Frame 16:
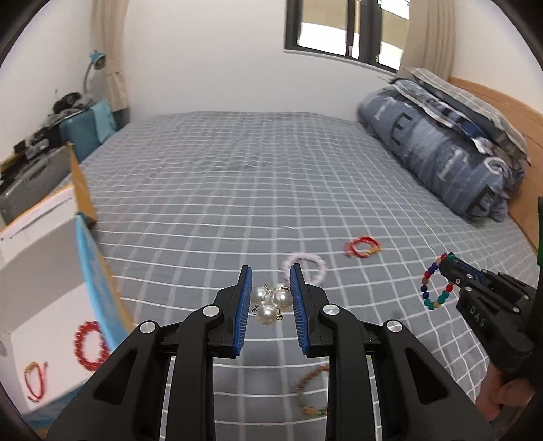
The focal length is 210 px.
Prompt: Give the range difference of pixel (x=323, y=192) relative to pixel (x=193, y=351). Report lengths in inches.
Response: 19.0 inches

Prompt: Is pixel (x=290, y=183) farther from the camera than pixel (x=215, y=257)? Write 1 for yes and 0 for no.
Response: 1

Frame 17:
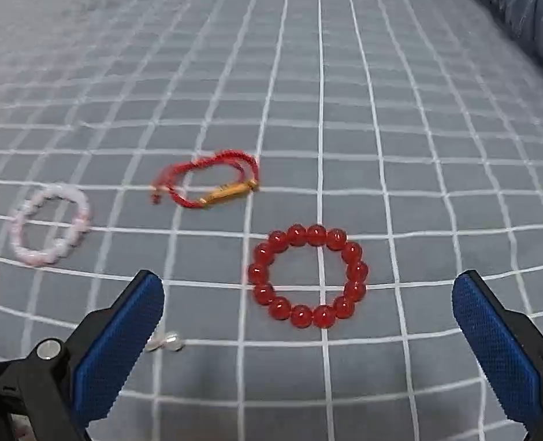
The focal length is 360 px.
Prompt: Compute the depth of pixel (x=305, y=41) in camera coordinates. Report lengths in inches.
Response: 15.1 inches

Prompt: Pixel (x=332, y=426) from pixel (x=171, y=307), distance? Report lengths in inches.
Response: 4.6 inches

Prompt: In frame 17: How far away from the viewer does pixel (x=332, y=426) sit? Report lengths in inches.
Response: 6.8 inches

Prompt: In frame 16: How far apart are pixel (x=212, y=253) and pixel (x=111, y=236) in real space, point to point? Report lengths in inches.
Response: 9.1 inches

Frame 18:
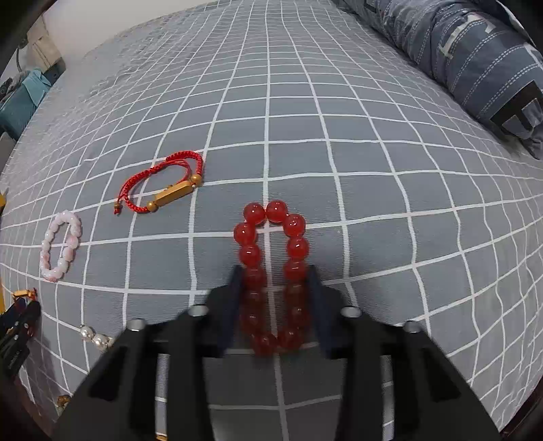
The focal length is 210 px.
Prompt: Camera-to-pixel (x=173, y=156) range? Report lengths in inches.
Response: 5.9 inches

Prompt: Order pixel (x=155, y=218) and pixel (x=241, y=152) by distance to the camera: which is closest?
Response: pixel (x=155, y=218)

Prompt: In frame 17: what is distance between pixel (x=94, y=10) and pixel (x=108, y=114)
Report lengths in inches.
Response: 11.6 inches

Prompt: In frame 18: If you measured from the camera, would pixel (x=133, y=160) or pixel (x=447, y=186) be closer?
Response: pixel (x=447, y=186)

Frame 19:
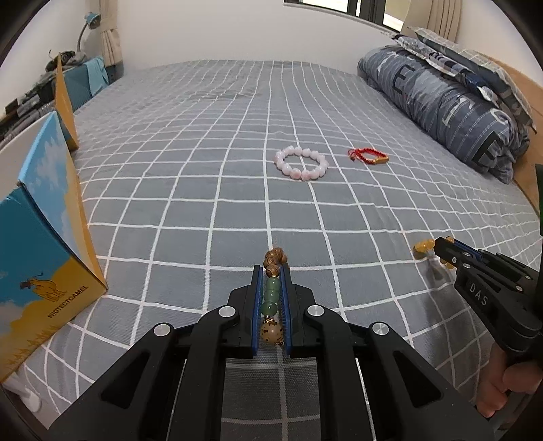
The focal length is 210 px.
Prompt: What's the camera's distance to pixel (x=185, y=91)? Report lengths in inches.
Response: 22.5 inches

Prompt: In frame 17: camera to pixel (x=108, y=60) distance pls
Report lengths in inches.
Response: 14.1 inches

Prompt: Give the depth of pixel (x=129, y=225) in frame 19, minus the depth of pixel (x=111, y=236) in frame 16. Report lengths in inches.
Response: -6.7 inches

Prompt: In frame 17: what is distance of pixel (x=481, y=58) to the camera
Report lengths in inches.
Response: 15.3 inches

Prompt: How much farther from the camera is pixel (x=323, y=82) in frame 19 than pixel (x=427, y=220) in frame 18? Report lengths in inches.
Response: 24.3 inches

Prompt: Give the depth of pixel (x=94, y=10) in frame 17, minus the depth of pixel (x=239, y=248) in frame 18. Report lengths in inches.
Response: 12.7 inches

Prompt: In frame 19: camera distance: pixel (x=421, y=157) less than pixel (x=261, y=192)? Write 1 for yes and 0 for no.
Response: 0

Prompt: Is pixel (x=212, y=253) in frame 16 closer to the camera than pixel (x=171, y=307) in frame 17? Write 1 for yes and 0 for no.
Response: 0

